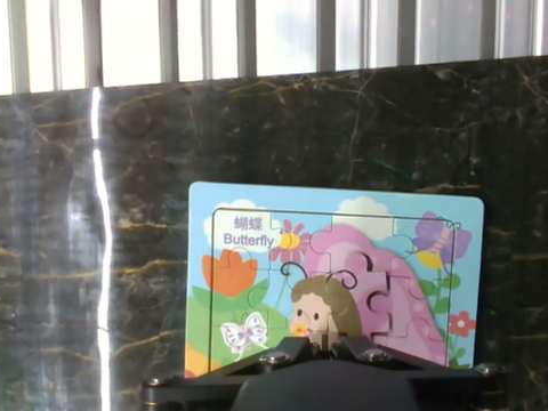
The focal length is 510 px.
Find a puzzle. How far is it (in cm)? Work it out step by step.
Location: (324, 264)
Endpoints: (188, 278), (477, 286)
Apparent size = √((477 − 188)² + (286 − 278)²) = 289 px
Real size ≈ 14.7 cm
Distance = focal length × real size / apparent size = 510 × 14.7 / 289 = 25.9 cm
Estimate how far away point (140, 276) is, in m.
0.27
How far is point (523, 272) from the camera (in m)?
0.26
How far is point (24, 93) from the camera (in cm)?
26.6
